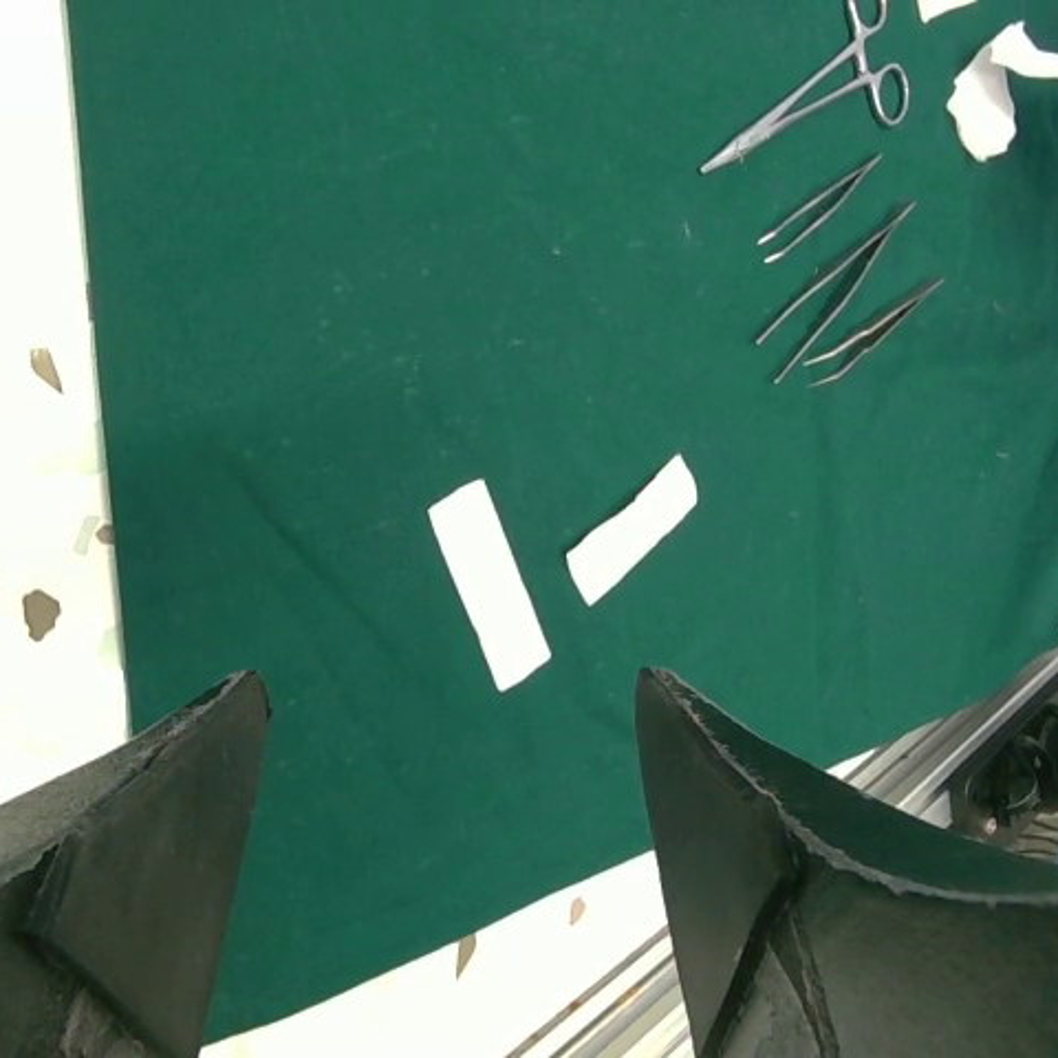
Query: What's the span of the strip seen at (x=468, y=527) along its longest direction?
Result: 70 mm.
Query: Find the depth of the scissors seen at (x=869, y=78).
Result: 396 mm.
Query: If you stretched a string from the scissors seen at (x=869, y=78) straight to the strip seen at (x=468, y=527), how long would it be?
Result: 301 mm.
